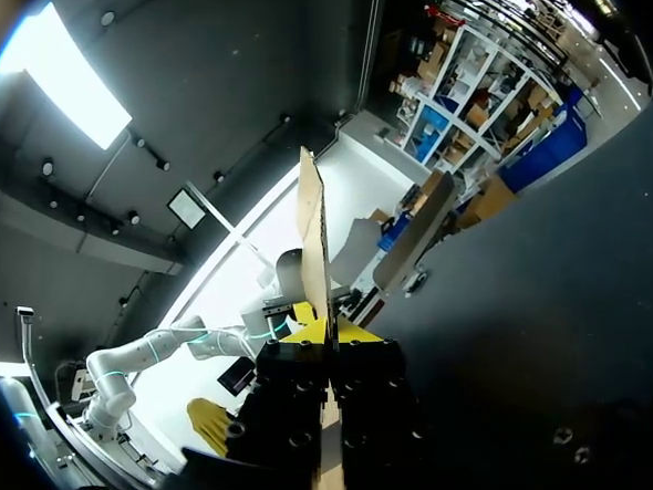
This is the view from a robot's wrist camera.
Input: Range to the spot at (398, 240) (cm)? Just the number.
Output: 184.0
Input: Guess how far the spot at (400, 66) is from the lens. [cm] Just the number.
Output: 311.0
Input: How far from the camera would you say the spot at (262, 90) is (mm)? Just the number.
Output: 2612
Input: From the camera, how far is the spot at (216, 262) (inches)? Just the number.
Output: 127.3
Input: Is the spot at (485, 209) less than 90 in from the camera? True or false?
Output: true
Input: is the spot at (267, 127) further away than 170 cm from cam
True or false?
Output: true
